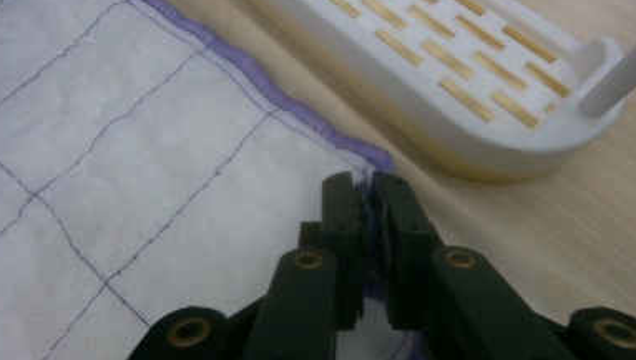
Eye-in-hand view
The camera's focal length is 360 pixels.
what depth is the spot at x=595, y=153 at
(a) 125 mm
(b) 86 mm
-> a
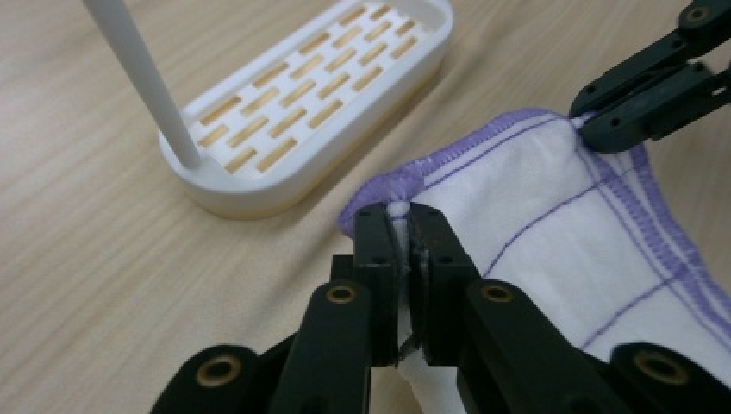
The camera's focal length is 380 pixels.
what depth is the spot at x=219, y=326 at
(a) 141 mm
(b) 86 mm
-> a
